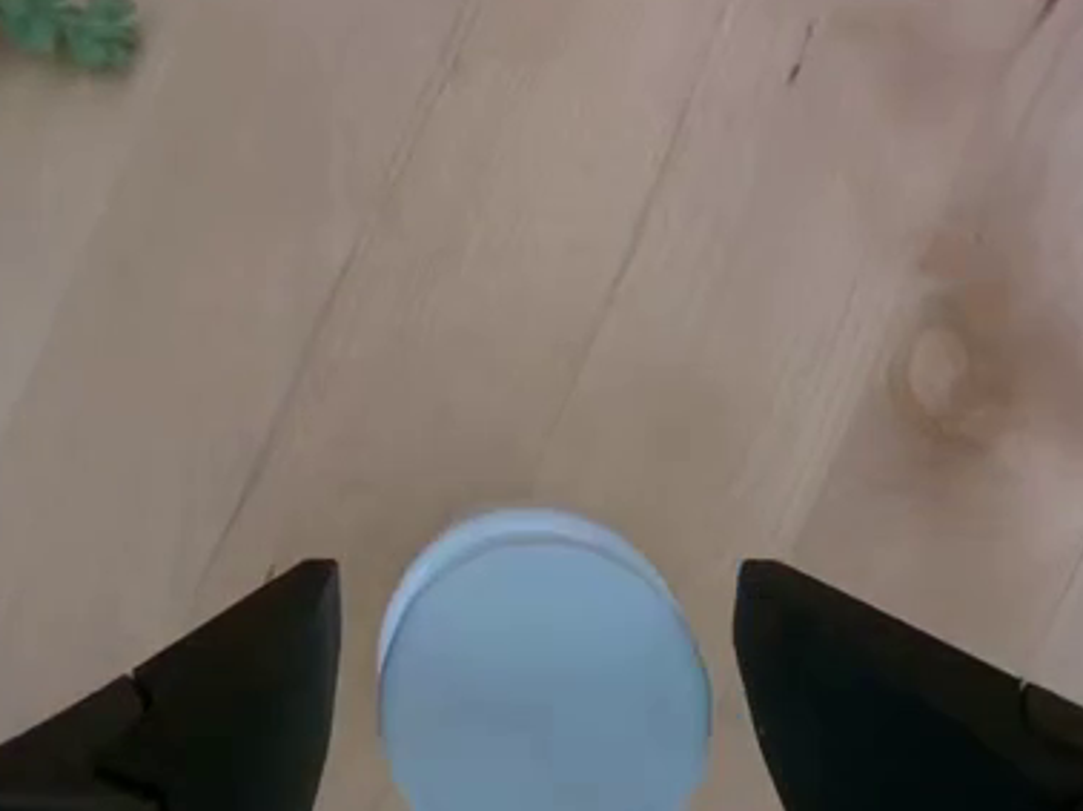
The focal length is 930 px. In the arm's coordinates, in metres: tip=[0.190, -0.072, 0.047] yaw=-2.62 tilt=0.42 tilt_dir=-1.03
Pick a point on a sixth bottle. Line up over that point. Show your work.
Sixth bottle: at (537, 686)
Where the gripper would land: (509, 597)
Error right in the picture ≈ 0.002 m
Error up in the picture ≈ -0.008 m
Picture right, in the arm's axes = (cos(yaw), sin(yaw)) = (cos(-2.62), sin(-2.62)) = (-0.867, -0.498)
Picture up, in the arm's axes = (-sin(yaw), cos(yaw)) = (0.498, -0.867)
Move = error right · picture right + error up · picture up = 0.002 · (-0.867, -0.498) + (-0.008) · (0.498, -0.867) = (-0.006, 0.006) m
Goal = tip + move = (0.190, -0.072) + (-0.006, 0.006) = (0.184, -0.066) m
Distance to move = √((-0.006)² + 0.006²) = 0.008 m
Already lined up (within 0.02 m)? 0.008 < 0.02, so yes
